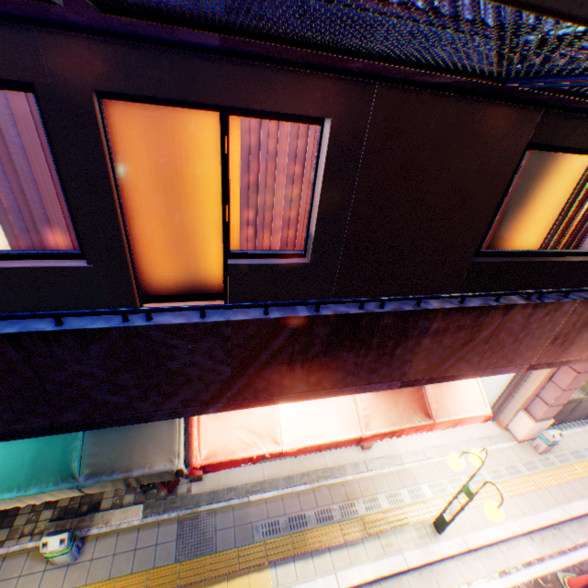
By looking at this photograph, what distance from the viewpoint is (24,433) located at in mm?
2607

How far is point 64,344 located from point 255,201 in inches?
95.7

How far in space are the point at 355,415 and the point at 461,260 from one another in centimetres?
294

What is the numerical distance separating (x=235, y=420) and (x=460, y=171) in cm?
459

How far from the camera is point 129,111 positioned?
2.95 m

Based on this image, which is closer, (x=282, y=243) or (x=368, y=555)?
(x=282, y=243)

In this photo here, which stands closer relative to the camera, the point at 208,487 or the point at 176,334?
the point at 176,334

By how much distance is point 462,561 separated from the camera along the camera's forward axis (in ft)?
18.9

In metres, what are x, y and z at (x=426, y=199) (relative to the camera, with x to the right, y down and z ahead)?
(1.70, -1.21, 3.77)

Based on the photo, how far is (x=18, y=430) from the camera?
8.45 ft

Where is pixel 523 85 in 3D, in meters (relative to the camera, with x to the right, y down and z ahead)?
(1.53, -1.39, 1.96)

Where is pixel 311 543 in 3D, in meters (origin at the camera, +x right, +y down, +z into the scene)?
(0.34, 4.76, 5.61)

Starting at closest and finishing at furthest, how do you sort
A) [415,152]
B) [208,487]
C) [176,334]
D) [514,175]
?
[176,334], [415,152], [514,175], [208,487]

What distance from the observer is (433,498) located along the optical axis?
651 cm

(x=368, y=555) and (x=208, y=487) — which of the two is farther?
(x=208, y=487)

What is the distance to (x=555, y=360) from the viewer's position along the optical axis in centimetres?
411

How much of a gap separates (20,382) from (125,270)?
1.45 metres

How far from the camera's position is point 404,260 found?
4219 mm

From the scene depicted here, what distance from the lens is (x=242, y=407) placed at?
311 centimetres

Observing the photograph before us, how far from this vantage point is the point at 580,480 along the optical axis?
7234 millimetres

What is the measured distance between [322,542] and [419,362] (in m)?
4.66

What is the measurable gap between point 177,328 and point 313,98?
2.51 meters

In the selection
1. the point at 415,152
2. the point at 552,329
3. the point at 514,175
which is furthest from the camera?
the point at 514,175
